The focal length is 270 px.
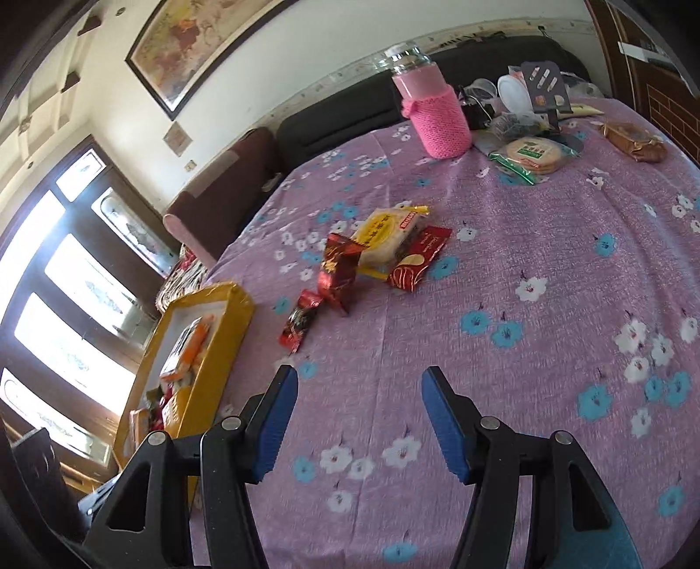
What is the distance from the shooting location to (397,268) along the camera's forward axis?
242 millimetres

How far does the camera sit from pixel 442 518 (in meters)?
0.12

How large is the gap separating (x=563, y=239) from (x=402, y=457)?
217 millimetres

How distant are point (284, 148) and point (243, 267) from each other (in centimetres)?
141.2

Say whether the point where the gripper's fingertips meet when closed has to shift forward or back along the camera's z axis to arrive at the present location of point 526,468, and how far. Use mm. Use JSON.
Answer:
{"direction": "back", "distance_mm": 71}

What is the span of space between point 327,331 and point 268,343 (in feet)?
0.26

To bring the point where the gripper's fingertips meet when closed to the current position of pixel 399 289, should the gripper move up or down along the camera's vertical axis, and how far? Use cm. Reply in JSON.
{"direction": "up", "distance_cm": 4.8}

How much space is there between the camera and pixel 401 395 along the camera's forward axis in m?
0.18

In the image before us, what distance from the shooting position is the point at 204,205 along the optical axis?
1.22 m

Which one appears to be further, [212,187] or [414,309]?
[212,187]

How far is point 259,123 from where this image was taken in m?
1.57

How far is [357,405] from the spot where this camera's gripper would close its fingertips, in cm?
7.8

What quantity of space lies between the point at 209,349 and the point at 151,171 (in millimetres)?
3162

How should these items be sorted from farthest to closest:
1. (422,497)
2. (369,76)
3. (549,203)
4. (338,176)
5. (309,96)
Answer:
1. (309,96)
2. (369,76)
3. (338,176)
4. (549,203)
5. (422,497)

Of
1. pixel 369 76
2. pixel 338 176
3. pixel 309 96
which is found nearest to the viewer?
pixel 338 176

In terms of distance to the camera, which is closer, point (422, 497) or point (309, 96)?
point (422, 497)

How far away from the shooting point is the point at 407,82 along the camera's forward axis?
0.27 metres

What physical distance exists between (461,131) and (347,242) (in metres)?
0.25

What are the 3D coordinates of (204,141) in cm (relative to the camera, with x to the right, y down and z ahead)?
(-131.7, -138.1, 175.2)

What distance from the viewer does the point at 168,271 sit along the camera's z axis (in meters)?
2.71

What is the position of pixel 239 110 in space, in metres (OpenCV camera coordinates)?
(-0.878, -1.418, 1.494)

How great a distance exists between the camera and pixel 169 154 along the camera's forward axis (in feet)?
6.20

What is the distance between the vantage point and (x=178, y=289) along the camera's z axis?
1.91m

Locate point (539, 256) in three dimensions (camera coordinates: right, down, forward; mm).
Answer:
(151, -37, 184)

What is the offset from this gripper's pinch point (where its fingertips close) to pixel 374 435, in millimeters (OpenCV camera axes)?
(11, 58, 45)

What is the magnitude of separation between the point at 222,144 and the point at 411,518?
2485 millimetres
